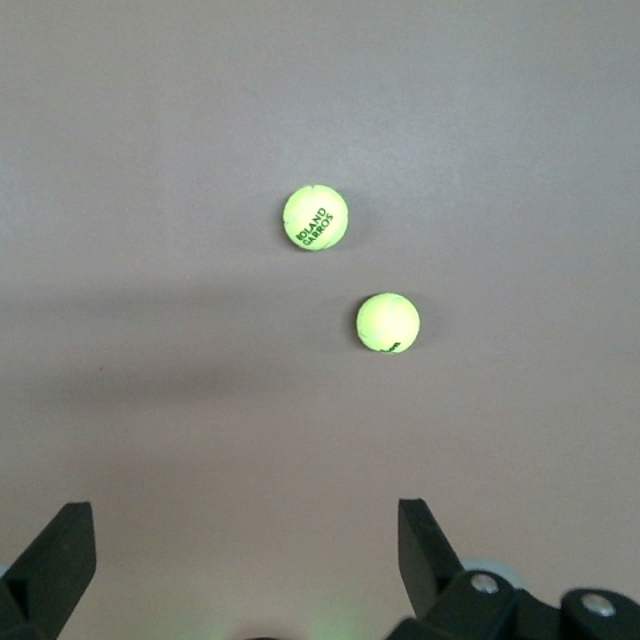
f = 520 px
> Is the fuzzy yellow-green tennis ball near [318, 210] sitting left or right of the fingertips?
Right
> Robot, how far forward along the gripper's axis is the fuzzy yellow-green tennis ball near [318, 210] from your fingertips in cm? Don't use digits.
Thirty-eight centimetres
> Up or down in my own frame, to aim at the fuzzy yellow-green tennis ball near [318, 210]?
Up
